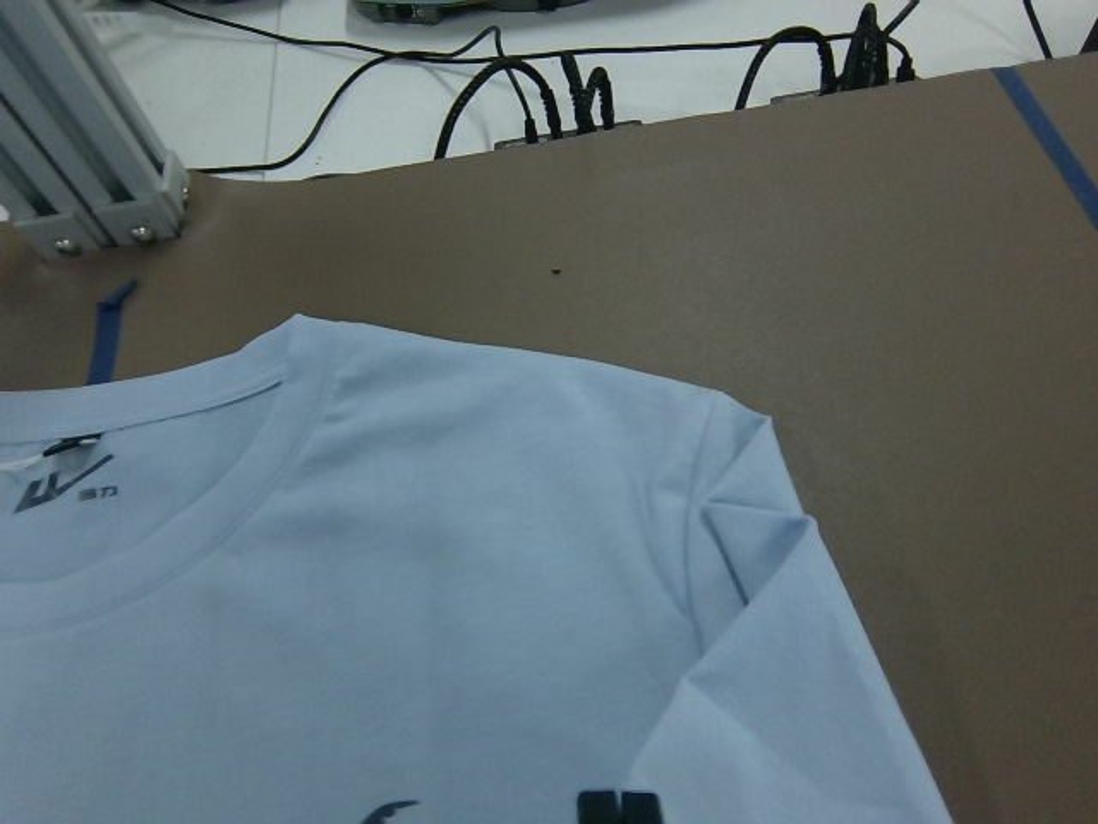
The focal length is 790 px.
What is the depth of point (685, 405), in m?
0.277
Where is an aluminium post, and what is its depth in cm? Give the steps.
Location: (86, 155)
Opposite edges: (95, 36), (95, 249)
Apparent span = 249 − 36 = 213 px
Actual span ≈ 8.7 cm
Distance = focal length × actual span ÷ apparent span = 790 × 8.7 ÷ 213 = 32.3 cm
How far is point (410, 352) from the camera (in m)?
0.307
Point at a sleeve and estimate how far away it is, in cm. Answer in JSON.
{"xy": [790, 689], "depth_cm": 22.9}
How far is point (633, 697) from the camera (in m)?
0.233
